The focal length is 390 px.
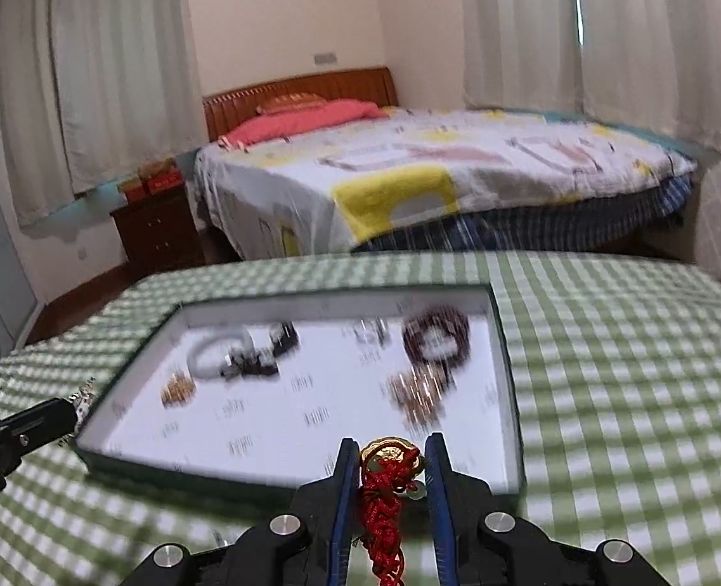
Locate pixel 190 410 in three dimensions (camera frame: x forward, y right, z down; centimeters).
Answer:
(29.5, -14.5, 9.3)

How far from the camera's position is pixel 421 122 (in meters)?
1.614

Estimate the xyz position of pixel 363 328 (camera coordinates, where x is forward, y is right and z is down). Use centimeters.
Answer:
(36.0, 0.2, 3.2)

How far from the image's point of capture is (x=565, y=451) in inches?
8.08

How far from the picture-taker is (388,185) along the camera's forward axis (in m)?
0.607

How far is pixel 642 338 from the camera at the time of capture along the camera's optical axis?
0.284m

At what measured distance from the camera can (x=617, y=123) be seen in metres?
1.270

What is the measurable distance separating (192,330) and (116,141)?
224.0 cm

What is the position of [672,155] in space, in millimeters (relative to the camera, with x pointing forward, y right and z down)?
(1032, 1119, -572)

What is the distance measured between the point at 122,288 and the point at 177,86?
1282 mm

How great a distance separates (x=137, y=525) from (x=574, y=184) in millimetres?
971

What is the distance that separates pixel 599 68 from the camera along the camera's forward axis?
1245 mm

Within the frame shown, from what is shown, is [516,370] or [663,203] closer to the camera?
[516,370]

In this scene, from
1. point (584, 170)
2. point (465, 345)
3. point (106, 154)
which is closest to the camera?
point (465, 345)

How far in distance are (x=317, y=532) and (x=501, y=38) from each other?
214.0 cm

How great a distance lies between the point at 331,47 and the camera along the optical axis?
2455 millimetres

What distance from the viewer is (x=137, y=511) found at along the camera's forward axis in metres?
0.209

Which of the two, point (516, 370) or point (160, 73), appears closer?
point (516, 370)

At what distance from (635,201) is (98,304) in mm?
2624

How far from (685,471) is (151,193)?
237.2 centimetres

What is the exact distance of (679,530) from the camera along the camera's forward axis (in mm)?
132

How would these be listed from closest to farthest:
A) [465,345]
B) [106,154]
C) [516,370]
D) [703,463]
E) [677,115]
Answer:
[703,463] < [516,370] < [465,345] < [677,115] < [106,154]

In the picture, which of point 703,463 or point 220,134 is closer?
point 703,463
